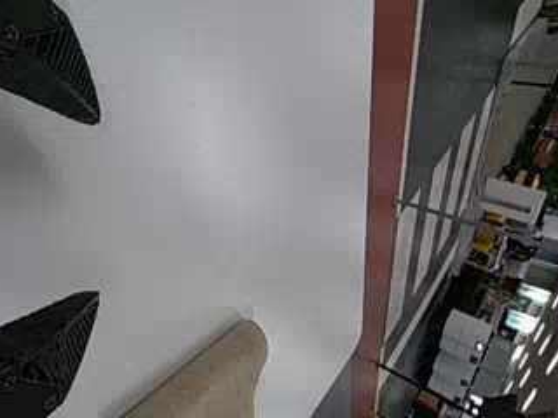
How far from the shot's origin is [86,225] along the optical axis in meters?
0.218

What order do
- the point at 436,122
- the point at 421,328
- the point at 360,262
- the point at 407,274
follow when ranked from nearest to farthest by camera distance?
the point at 360,262, the point at 436,122, the point at 407,274, the point at 421,328

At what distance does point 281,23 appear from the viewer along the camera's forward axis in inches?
12.04

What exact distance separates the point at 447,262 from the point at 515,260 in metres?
2.789

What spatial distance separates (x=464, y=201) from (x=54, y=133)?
6.900 metres

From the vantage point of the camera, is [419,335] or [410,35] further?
[419,335]

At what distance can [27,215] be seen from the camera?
18.8 centimetres

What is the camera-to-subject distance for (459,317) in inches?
288.67

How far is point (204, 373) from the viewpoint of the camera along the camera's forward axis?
336 mm

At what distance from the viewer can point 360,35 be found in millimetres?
414

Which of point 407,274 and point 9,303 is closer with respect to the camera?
point 9,303

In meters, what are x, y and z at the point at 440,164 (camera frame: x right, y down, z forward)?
(1.788, -0.499, 4.388)

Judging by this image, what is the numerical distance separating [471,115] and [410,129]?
7.141ft

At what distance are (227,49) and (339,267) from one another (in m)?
0.399

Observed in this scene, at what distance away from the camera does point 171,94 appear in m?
0.241

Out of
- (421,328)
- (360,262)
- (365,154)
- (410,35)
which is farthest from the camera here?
(421,328)

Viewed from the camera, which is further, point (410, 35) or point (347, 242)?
point (410, 35)

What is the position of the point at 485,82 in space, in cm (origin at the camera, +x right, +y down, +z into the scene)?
(259.9, -160.4, 499.8)

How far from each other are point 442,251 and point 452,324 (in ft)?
6.897

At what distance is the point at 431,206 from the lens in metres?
4.658

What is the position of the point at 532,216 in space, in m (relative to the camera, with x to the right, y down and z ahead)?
(4.068, 0.125, 6.444)

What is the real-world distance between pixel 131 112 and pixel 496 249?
8.788 metres

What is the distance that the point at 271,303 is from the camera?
0.446 metres
